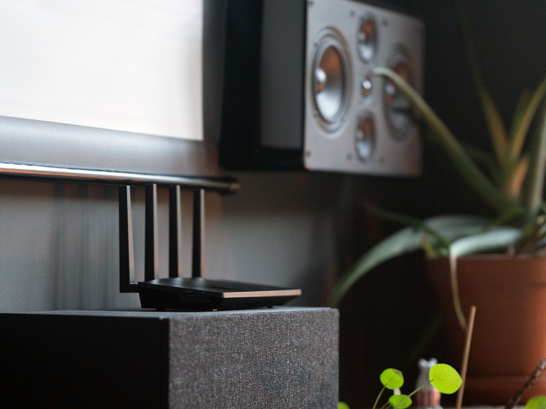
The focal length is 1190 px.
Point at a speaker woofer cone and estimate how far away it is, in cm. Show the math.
Pixel: (330, 81)
Edge pixels: (329, 29), (330, 130)
Size in the image = √((330 - 329)² + (130 - 29)²) = 101 px
Real size ≈ 16.1 cm
Depth = focal length · real size / size in the image = 1190 · 16.1 / 101 = 189.7 cm
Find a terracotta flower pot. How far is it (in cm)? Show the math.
Pixel: (507, 320)
Edge pixels: (504, 255), (511, 396)
Size in the image = √((511 - 504)² + (396 - 255)²) = 141 px
Real size ≈ 22.7 cm
Depth = focal length · real size / size in the image = 1190 · 22.7 / 141 = 191.6 cm
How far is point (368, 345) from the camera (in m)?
2.14
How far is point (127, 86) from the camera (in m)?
1.68
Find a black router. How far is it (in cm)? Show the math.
Pixel: (177, 284)
Edge pixels: (119, 222), (281, 304)
Size in the image = √((281 - 119)² + (304 - 222)²) = 182 px
Real size ≈ 24.4 cm
Depth = focal length · real size / size in the image = 1190 · 24.4 / 182 = 159.5 cm
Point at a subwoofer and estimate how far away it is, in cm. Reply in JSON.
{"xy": [168, 408], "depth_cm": 139.0}
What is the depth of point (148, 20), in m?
1.70
